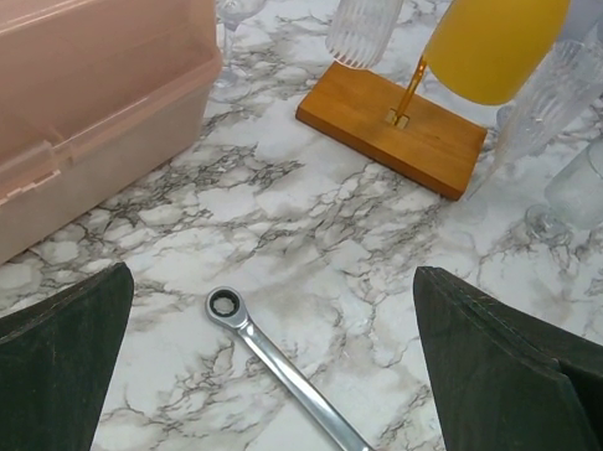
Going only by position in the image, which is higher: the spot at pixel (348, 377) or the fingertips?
The fingertips.
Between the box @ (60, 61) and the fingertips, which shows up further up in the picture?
The box @ (60, 61).
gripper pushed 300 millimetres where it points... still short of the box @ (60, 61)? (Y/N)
N.
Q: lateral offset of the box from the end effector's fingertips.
Left 145 millimetres.
